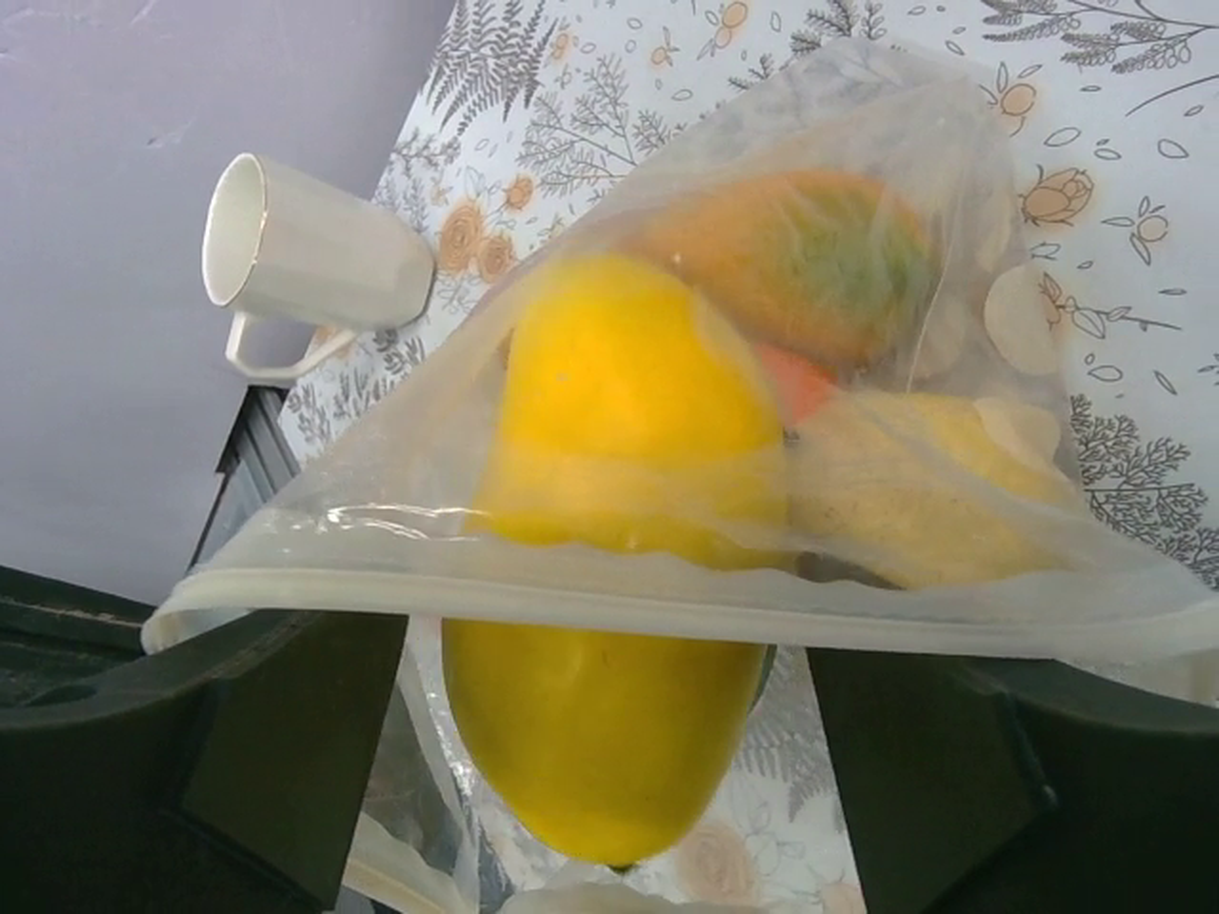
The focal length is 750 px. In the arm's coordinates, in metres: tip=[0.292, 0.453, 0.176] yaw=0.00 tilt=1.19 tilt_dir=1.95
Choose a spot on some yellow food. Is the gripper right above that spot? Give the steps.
Yellow food: at (637, 442)
Where the gripper would land: (904, 574)
Gap right in the picture ≈ 0.021 m (measured parallel to the ground, though from here the point appears left of the landing spot)
Gap up in the picture ≈ 0.019 m
Picture right, in the arm's axes = (cos(yaw), sin(yaw)) = (cos(0.00), sin(0.00)) = (1.000, 0.000)
Picture up, in the arm's axes = (-sin(yaw), cos(yaw)) = (0.000, 1.000)
Move = gap right × picture right + gap up × picture up = 0.021 × (1.000, 0.000) + 0.019 × (0.000, 1.000) = (0.021, 0.019) m
New position = tip + move = (0.292, 0.453) + (0.021, 0.019) = (0.313, 0.472) m
Length of the move = √(0.021² + 0.019²) = 0.028 m
Lined up (within 0.02 m)? 0.028 ≥ 0.02, so no
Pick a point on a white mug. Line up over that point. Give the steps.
White mug: at (298, 248)
Where the gripper would land: (904, 574)
Gap right in the picture ≈ -0.269 m
Gap up in the picture ≈ 0.171 m
Picture right, in the arm's axes = (cos(yaw), sin(yaw)) = (cos(0.00), sin(0.00)) = (1.000, 0.000)
Picture up, in the arm's axes = (-sin(yaw), cos(yaw)) = (0.000, 1.000)
Move = gap right × picture right + gap up × picture up = -0.269 × (1.000, 0.000) + 0.171 × (0.000, 1.000) = (-0.269, 0.171) m
New position = tip + move = (0.292, 0.453) + (-0.269, 0.171) = (0.023, 0.624) m
Length of the move = √((-0.269)² + 0.171²) = 0.319 m
Lined up before moving (within 0.02 m)? 0.319 ≥ 0.02, so no
